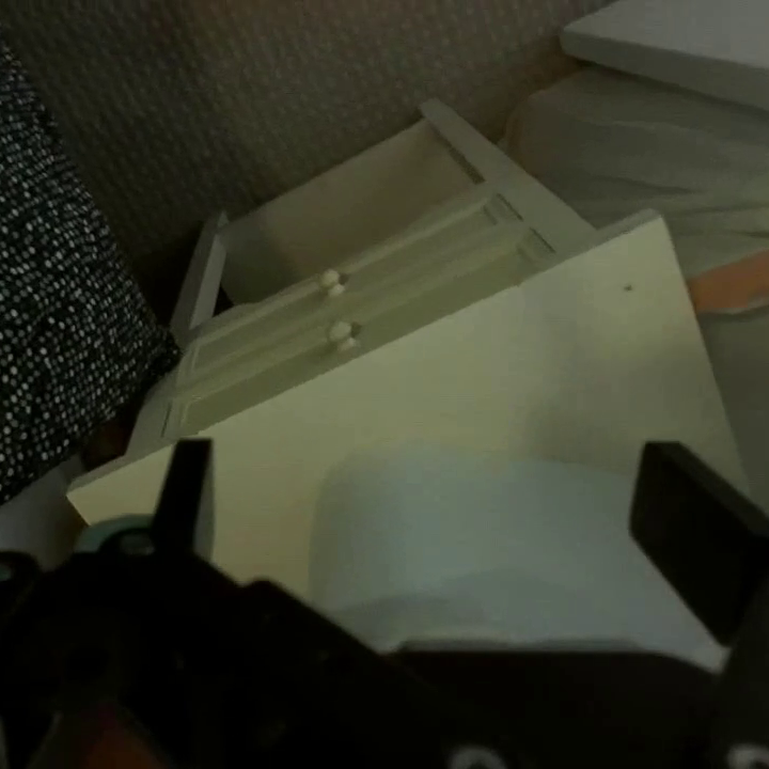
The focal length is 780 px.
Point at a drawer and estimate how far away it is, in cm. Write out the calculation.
Location: (452, 231)
Edges: (179, 375), (506, 205)
Apparent span = √((506 − 179)² + (375 − 205)²) = 369 px
Real span ≈ 29.5 cm
Depth = focal length × real span ÷ apparent span = 780 × 29.5 ÷ 369 = 62.4 cm
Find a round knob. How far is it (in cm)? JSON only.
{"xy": [333, 281], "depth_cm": 63.2}
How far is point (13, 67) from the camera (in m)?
0.566
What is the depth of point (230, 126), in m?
1.064
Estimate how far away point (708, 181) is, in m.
0.649
